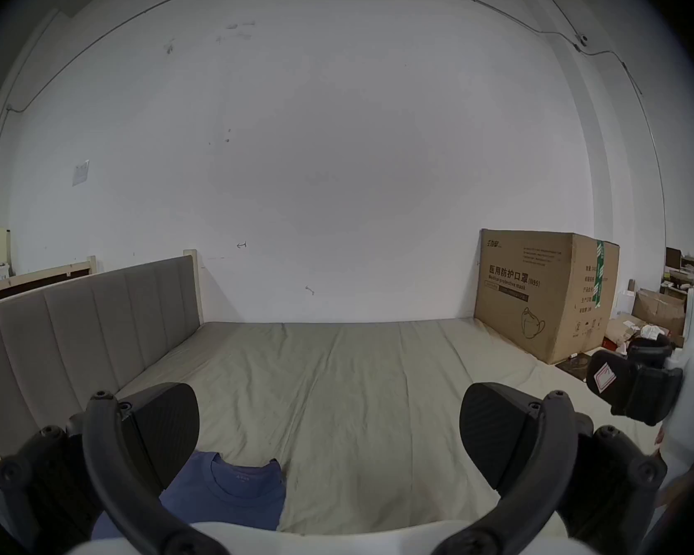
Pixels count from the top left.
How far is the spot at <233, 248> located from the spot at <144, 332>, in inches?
approx. 23.2 in
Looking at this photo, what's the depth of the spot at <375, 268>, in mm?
approx. 1157 mm
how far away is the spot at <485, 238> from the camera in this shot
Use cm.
approx. 115.1 cm
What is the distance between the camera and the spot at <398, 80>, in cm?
approx. 96.9 cm
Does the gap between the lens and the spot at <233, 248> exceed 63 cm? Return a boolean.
true
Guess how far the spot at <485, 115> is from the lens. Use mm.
approx. 1032 mm
